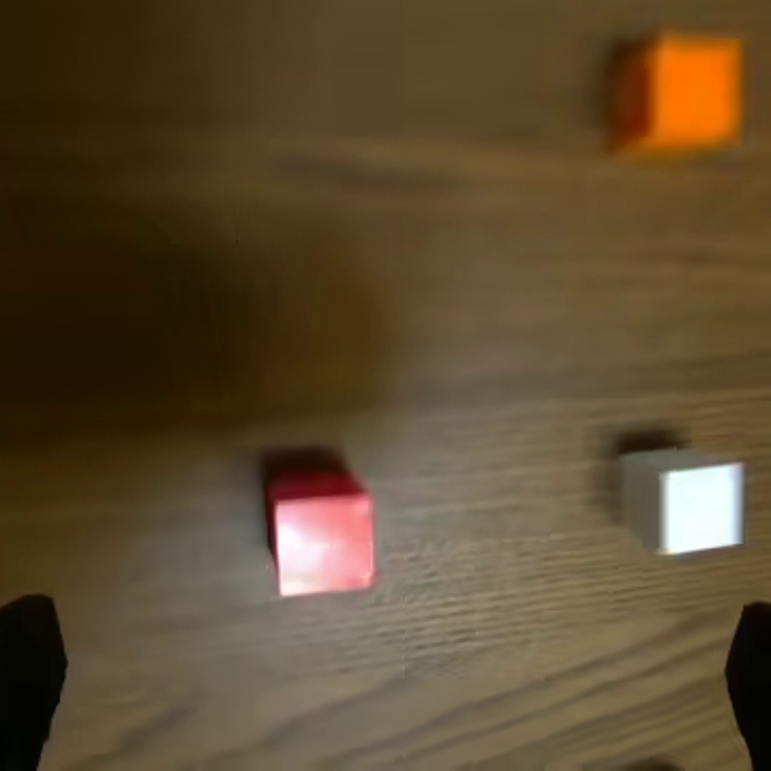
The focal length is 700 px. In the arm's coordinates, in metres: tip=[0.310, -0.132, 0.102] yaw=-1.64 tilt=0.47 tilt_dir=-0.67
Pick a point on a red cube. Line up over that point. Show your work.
Red cube: at (322, 525)
Going straight down, the gripper lands at: (319, 499)
Gap right in the picture ≈ 0.000 m
Gap up in the picture ≈ -0.007 m
Picture right, in the arm's axes = (cos(yaw), sin(yaw)) = (cos(-1.64), sin(-1.64)) = (-0.069, -0.998)
Picture up, in the arm's axes = (-sin(yaw), cos(yaw)) = (0.998, -0.069)
Move = gap right * picture right + gap up * picture up = 0.000 * (-0.069, -0.998) + (-0.007) * (0.998, -0.069) = (-0.007, 0.000) m
New position = tip + move = (0.310, -0.132) + (-0.007, 0.000) = (0.303, -0.132) m
Length of the move = sqrt((-0.007)^2 + 0.000^2) = 0.007 m
Lined up before moving (within 0.02 m)? 0.007 < 0.02, so yes
